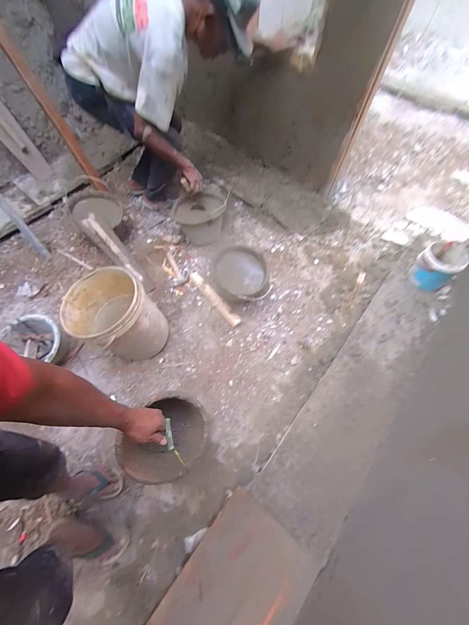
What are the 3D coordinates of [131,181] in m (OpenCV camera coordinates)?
(-0.659, -0.840, 1.601)

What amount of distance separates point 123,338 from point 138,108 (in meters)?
1.038

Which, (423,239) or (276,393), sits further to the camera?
(423,239)

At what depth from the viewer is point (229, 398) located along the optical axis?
1.157 m

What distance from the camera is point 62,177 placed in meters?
1.586

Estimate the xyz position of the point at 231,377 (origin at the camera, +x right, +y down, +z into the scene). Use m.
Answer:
(-0.013, 0.310, 1.197)

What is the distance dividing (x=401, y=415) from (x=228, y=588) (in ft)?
2.743

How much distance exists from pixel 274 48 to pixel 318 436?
6.195 feet

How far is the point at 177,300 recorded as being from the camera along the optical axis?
1.344 m

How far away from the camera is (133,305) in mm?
928

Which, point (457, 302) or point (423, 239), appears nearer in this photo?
point (457, 302)

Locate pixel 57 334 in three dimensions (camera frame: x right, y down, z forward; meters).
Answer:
(-0.770, 0.096, 1.084)

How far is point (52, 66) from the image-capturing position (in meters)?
1.388

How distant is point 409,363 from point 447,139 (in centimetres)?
196.6

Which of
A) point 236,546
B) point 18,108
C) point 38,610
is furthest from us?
point 18,108

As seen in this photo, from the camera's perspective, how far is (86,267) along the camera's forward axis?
142.7cm

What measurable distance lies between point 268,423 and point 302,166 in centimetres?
153.0

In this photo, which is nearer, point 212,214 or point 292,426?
point 292,426

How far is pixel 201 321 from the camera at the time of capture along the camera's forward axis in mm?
1295

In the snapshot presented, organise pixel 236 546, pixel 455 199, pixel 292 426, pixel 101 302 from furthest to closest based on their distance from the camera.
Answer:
pixel 455 199 > pixel 101 302 > pixel 292 426 > pixel 236 546

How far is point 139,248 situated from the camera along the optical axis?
1.500 metres

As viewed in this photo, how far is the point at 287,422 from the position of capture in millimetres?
1085

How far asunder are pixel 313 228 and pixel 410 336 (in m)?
0.804
